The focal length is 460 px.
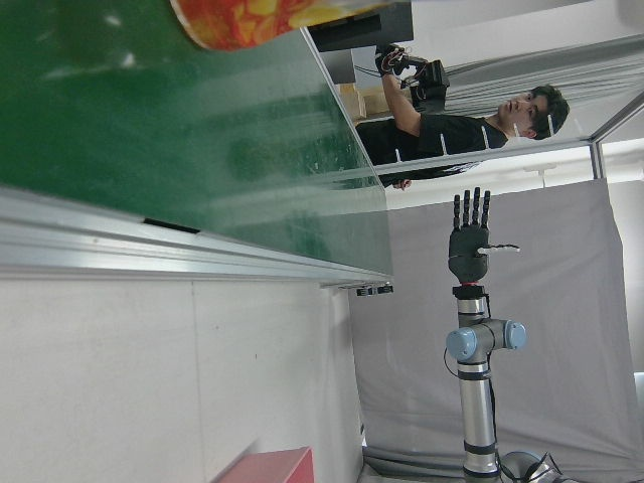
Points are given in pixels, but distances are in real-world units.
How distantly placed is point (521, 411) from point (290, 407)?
92.0 centimetres

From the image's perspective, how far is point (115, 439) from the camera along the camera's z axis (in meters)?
0.452

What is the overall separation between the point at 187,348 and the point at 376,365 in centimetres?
115.9

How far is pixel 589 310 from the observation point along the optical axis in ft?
4.984

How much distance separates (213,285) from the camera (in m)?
0.693

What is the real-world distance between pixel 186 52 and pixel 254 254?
0.473 ft

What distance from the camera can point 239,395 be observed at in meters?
0.736

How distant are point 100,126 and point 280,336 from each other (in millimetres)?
801

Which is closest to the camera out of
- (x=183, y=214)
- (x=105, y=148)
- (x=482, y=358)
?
(x=105, y=148)

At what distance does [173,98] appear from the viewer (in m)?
0.247

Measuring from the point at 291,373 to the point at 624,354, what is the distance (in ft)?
3.721

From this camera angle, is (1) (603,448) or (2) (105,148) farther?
(1) (603,448)

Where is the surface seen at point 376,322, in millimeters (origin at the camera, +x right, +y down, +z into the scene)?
(193, 294, 1684)

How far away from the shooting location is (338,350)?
1.461 m

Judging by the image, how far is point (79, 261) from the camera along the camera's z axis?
18.5 centimetres

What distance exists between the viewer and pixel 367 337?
5.517 feet

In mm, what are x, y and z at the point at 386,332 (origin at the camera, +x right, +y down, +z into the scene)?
(227, 328, 1669)

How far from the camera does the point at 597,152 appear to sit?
5.337ft

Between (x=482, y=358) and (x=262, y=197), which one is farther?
(x=482, y=358)

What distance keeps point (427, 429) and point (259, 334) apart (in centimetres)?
99.6

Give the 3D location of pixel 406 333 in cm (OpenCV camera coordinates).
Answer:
(29.3, 32.8, 165.2)

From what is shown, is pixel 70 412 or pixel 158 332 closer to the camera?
pixel 70 412

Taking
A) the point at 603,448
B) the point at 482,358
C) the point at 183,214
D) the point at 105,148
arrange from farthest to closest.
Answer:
the point at 603,448, the point at 482,358, the point at 183,214, the point at 105,148
